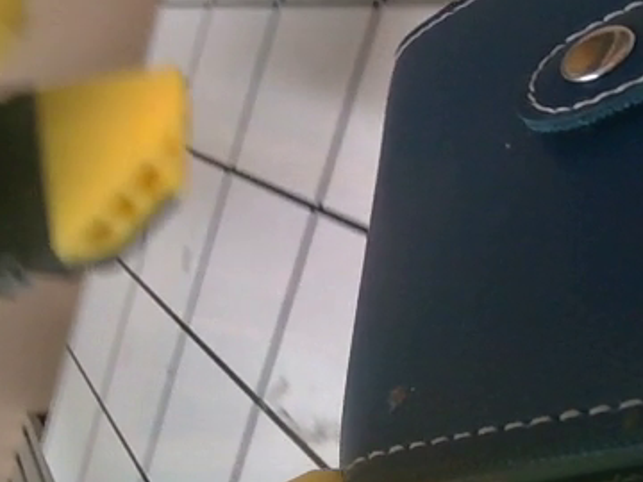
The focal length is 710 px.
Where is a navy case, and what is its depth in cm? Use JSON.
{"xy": [634, 288], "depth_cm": 7.6}
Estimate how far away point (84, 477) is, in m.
0.529
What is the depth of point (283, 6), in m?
0.398
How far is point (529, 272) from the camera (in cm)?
8.6
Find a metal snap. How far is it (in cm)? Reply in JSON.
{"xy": [599, 50], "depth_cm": 9.4}
